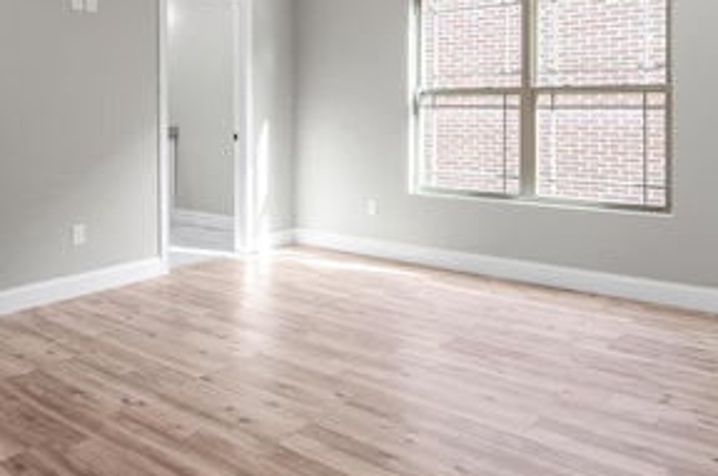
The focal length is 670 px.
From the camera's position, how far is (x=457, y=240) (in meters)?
5.14

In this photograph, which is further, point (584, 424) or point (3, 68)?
point (3, 68)

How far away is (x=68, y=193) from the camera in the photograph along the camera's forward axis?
13.7 feet

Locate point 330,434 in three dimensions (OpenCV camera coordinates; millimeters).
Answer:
(-118, 702, 2633)

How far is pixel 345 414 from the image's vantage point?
280 cm

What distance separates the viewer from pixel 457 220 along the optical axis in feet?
16.8

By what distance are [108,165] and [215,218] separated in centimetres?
259

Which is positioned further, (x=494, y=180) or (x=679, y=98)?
(x=494, y=180)

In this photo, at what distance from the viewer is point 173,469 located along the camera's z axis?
2.37 metres

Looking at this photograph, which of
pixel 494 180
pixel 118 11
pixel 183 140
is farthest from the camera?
pixel 183 140

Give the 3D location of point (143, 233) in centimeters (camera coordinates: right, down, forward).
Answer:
(-154, -6, 470)

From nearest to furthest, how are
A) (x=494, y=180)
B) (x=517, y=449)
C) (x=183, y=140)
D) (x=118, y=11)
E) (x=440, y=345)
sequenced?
1. (x=517, y=449)
2. (x=440, y=345)
3. (x=118, y=11)
4. (x=494, y=180)
5. (x=183, y=140)

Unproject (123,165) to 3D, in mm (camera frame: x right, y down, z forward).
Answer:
(-1628, -513, 4476)

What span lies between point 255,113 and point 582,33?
2621 millimetres

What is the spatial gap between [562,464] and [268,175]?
3768mm

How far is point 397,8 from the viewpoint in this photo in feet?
16.9

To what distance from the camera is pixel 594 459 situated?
2.52m

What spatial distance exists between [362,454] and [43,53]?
305 cm

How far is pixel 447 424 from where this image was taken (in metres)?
2.74

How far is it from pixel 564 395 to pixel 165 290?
2.64 meters

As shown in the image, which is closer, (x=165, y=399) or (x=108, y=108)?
(x=165, y=399)

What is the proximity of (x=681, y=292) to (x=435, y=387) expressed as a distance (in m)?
2.03

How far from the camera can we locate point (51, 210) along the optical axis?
410 centimetres
